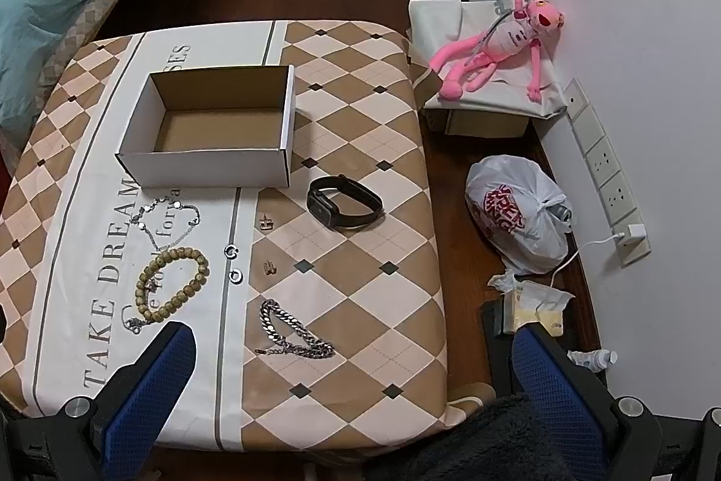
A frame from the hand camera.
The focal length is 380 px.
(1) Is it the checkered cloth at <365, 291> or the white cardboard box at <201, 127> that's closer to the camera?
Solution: The checkered cloth is in front.
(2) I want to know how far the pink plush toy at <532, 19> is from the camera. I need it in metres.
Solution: The depth is 0.742 m.
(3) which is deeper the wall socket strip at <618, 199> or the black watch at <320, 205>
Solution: Probably the wall socket strip.
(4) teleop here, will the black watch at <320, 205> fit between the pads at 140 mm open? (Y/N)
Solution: Y
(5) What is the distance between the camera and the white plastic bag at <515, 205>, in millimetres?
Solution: That's 723 mm.
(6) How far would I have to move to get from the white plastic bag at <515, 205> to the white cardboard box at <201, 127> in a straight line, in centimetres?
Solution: I get 60.0 cm.
